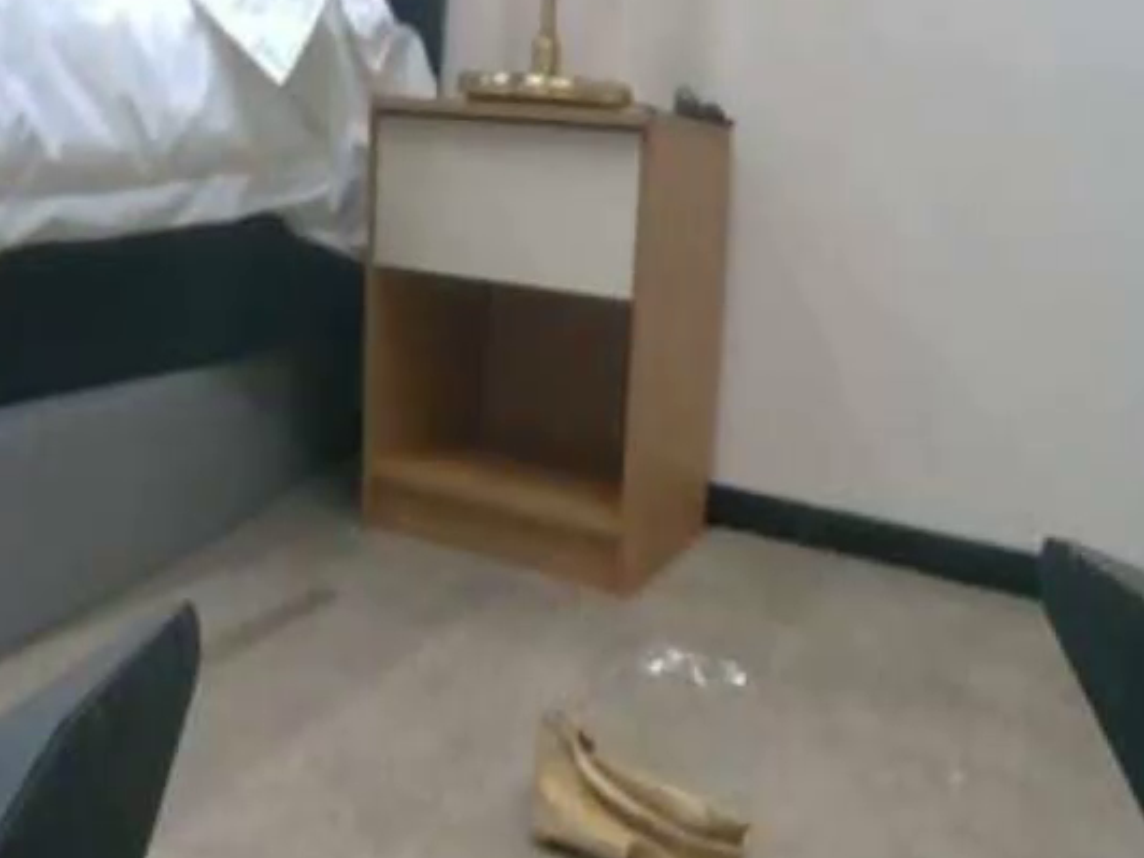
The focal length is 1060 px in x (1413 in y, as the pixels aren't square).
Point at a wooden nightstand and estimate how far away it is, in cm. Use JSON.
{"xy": [551, 239], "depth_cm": 127.5}
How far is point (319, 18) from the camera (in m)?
1.122
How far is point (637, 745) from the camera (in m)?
0.983
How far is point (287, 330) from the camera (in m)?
1.445
